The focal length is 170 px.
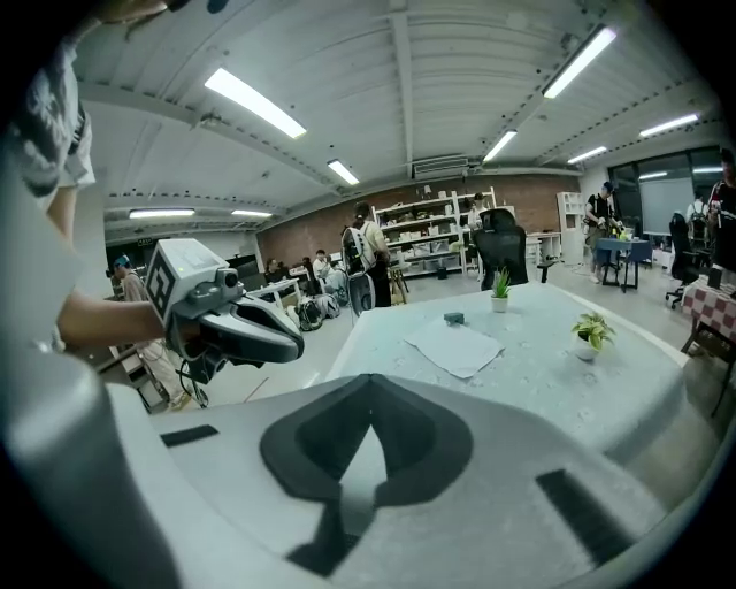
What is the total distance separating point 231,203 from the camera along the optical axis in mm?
3281

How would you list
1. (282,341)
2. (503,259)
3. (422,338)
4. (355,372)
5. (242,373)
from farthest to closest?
(242,373) > (503,259) > (422,338) > (355,372) > (282,341)

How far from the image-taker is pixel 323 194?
4.629 meters

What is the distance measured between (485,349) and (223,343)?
0.444m

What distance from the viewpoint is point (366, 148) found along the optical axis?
9.165 feet

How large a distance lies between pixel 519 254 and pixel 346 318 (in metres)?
2.439

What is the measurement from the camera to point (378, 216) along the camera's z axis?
4404 millimetres

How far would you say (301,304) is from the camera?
2621 mm

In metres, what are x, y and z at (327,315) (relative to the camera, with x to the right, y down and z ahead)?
(-0.752, 0.462, 2.965)

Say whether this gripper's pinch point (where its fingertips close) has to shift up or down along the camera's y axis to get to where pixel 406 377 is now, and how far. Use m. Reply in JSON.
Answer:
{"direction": "down", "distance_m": 0.120}

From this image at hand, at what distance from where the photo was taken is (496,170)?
332.7cm

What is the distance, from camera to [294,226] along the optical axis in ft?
16.422

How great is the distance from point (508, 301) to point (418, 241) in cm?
404.7

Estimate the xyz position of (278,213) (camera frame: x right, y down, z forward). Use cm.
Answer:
(-276.1, -230.1, 465.4)

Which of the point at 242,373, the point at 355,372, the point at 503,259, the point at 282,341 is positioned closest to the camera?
the point at 282,341

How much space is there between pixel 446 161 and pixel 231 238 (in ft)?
21.212

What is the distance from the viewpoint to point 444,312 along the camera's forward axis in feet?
1.827

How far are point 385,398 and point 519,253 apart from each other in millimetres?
1519

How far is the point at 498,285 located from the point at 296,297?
10.025ft

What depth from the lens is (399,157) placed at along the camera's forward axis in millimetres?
3233

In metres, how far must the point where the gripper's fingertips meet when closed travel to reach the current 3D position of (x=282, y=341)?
0.085

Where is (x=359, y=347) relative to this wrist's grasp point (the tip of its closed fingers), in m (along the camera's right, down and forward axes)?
(-0.022, 0.106, 0.349)

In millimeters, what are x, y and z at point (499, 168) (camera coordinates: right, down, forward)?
(3300, -3084, 3267)

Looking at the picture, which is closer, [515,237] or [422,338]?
[422,338]

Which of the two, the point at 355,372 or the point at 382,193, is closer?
the point at 355,372

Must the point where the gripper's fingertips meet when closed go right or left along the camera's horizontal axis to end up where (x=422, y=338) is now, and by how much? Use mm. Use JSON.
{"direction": "right", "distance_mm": 144}

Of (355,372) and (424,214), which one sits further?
(424,214)
